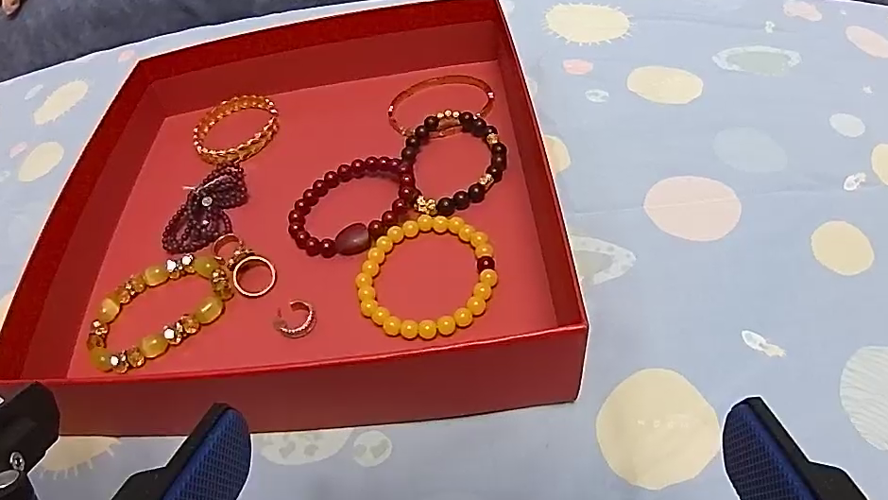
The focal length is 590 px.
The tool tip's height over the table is 7.7cm.
